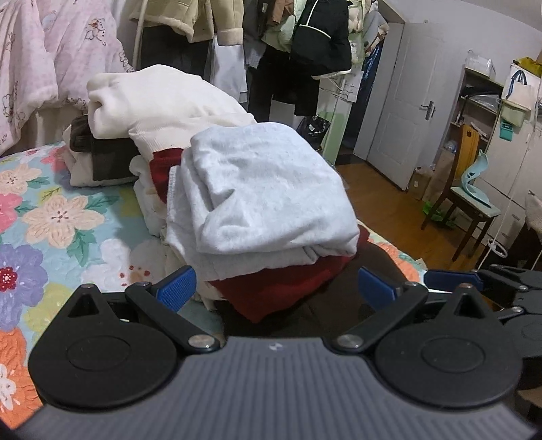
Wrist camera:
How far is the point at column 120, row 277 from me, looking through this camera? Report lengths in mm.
approx. 280 millimetres
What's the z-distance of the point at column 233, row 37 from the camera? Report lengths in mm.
approx. 834 millimetres
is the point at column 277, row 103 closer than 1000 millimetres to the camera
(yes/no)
no
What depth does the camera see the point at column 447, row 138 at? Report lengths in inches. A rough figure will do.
approx. 83 inches
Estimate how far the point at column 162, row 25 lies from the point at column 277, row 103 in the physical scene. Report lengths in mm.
approx. 846 millimetres
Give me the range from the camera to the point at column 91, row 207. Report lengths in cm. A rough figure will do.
approx. 37 centimetres
